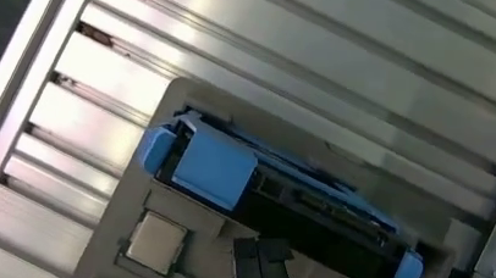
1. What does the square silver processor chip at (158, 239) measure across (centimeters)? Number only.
3.2
